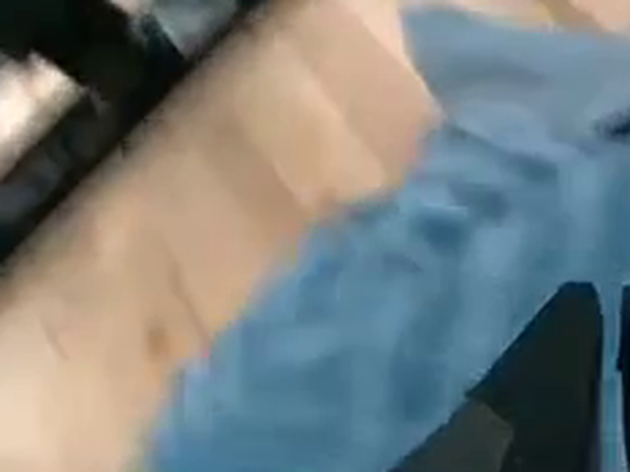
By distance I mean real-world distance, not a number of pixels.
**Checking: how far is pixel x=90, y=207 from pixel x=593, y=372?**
Looks like 60.0 centimeters.

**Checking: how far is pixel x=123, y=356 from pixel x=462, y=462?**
Looks like 51.3 centimeters.

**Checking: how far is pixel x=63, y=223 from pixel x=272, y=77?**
Looks like 18.8 centimeters.

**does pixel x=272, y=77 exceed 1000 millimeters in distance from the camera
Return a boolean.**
False

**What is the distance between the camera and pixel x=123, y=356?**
The camera is 56.0 centimeters from pixel x=123, y=356.

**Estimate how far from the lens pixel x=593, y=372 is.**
Looks like 7.8 centimeters.

